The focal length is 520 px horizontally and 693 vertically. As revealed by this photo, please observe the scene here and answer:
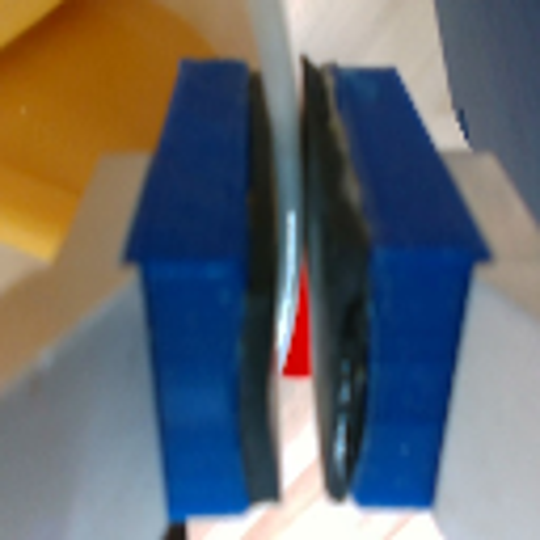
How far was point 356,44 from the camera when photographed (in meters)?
0.330

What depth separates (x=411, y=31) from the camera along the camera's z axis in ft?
1.093

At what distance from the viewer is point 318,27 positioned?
32.0 centimetres

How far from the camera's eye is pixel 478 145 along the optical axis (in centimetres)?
33.6

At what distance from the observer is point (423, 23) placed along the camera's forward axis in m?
0.332

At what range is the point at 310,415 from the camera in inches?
18.75

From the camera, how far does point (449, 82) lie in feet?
1.149

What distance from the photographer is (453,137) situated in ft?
1.230

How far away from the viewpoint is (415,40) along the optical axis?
33.7 cm
